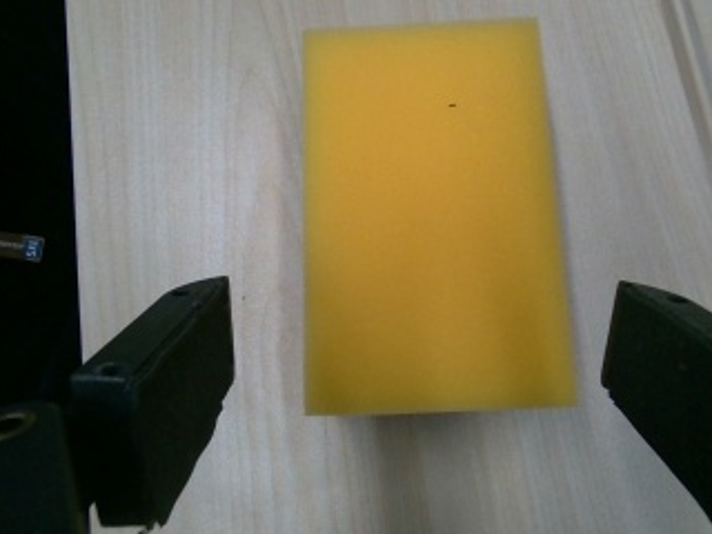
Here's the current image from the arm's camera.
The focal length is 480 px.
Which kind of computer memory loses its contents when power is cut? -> RAM (volatile memory)
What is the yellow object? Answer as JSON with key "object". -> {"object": "sponge"}
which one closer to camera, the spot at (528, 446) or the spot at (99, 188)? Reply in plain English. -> Closer: the spot at (528, 446)
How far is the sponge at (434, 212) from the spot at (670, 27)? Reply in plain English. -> Roughly 12.3 cm in a straight line.
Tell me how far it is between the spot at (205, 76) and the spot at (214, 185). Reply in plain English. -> About 4.3 cm.
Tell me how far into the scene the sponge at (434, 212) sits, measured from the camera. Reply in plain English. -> It's about 12.9 cm away.
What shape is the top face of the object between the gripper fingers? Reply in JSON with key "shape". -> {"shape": "rectangle"}
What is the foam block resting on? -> a pale wood-grain surface
